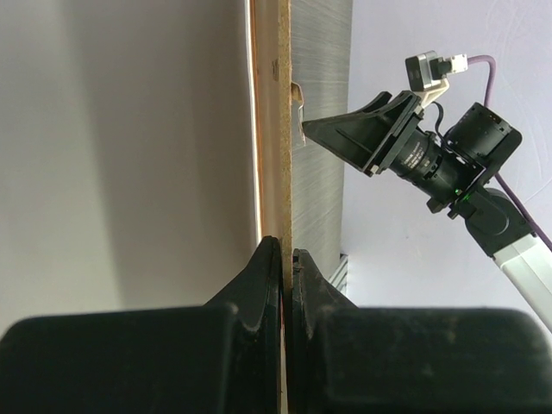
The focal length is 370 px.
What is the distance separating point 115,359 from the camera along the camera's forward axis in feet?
0.10

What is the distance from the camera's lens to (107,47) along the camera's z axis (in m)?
0.23

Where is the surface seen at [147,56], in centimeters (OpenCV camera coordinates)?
(-8.8, -10.4, 26.2)

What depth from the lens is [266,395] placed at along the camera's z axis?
61 millimetres

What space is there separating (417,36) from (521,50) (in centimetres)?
17.4

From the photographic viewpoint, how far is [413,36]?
662mm

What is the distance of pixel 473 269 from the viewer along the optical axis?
2.458ft

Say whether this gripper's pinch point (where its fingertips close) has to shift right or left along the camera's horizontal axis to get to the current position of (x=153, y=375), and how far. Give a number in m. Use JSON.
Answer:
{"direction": "left", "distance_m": 0.016}

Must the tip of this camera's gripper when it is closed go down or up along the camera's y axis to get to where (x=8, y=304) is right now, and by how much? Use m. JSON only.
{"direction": "down", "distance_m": 0.032}

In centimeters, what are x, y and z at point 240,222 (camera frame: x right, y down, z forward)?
(-3.7, 1.7, 40.3)

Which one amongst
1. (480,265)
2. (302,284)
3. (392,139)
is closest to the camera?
(302,284)

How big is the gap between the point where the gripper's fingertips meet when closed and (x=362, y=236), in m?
0.71

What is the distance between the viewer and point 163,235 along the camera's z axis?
0.30 metres

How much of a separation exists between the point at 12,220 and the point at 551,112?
0.76m

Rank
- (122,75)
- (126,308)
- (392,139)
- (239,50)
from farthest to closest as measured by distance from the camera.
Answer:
(392,139), (239,50), (126,308), (122,75)

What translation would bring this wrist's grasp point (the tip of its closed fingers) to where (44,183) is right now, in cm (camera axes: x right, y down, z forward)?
(-13.2, -3.2, 6.1)

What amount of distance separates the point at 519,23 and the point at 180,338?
766 millimetres

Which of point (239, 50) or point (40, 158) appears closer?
point (40, 158)

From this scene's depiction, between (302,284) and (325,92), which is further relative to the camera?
(325,92)

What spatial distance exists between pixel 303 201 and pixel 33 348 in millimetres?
536

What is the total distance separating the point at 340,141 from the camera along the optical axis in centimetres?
41.0

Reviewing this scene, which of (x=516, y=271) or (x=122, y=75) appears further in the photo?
(x=516, y=271)

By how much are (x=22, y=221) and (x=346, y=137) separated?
0.31 meters

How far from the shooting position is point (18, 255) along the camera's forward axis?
20.3cm

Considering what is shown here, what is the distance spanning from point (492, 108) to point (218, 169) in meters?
0.55

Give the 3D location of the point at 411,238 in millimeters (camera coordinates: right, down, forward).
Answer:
(293, 68, 784)

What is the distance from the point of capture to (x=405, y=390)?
29 mm
